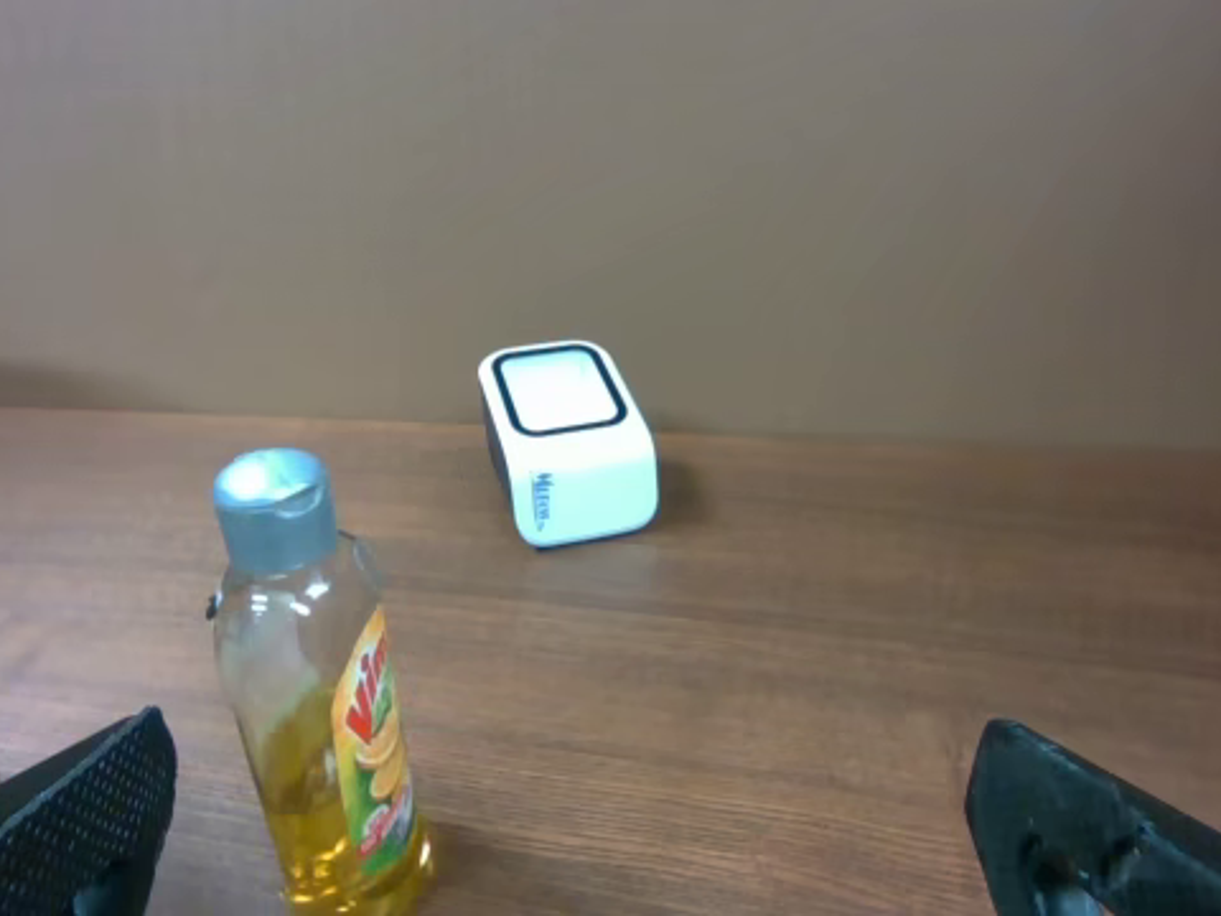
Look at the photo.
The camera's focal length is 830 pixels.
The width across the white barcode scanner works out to 94 mm.
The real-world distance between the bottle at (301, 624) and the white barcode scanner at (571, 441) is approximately 272 mm.
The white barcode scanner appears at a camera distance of 483 mm.
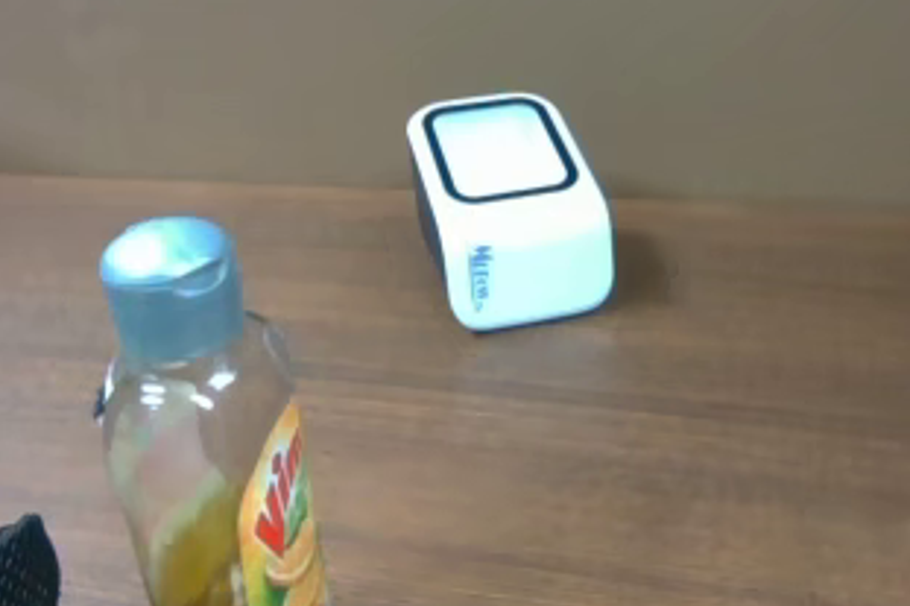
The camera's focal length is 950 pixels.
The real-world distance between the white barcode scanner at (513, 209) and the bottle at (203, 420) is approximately 272 mm.
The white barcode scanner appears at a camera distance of 483 mm.
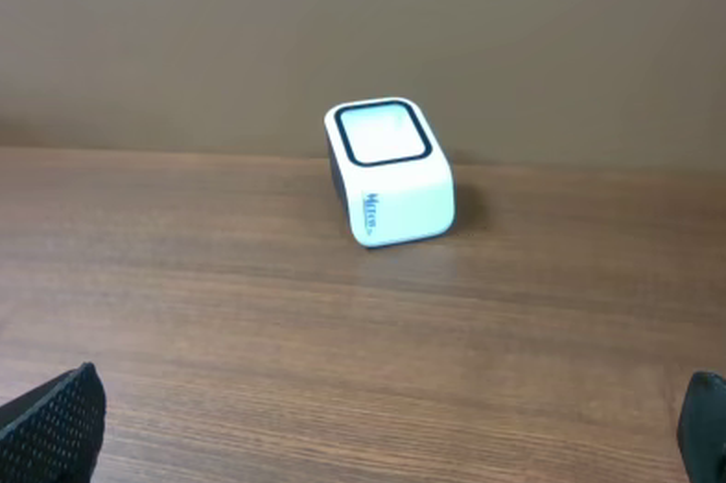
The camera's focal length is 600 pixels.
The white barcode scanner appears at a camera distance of 483 mm.
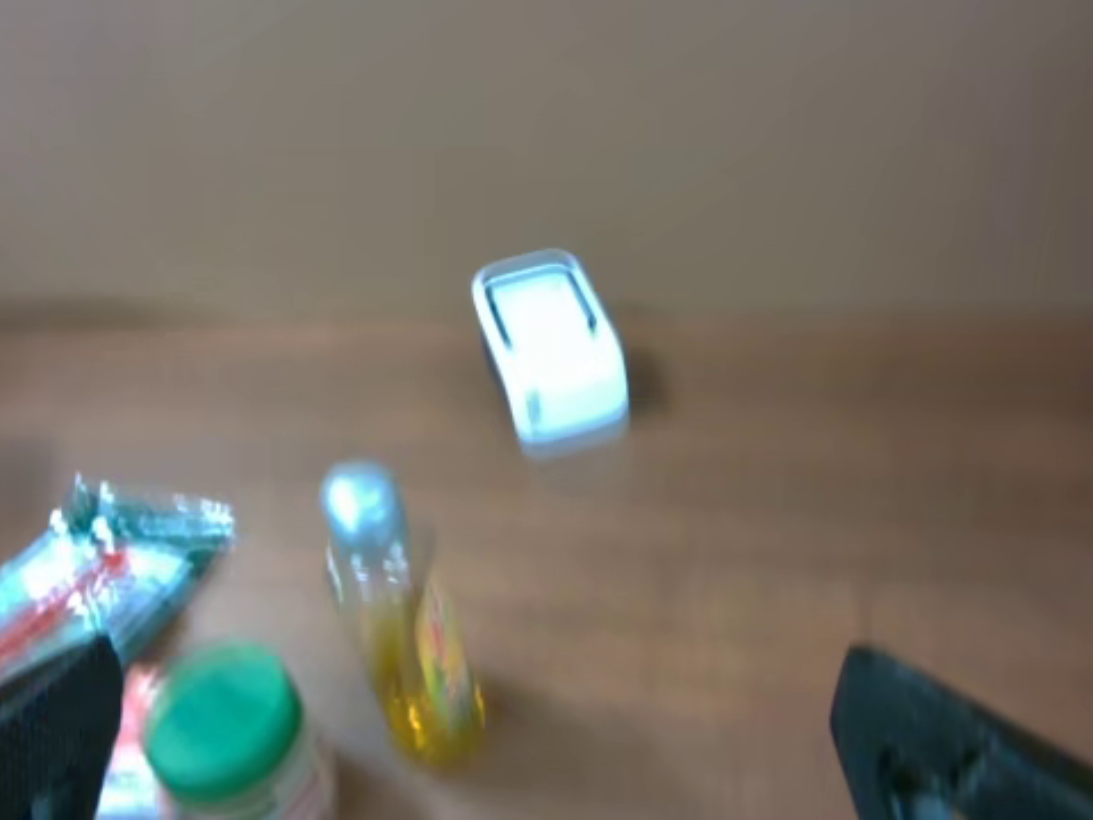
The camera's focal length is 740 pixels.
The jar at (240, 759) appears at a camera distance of 297 mm.
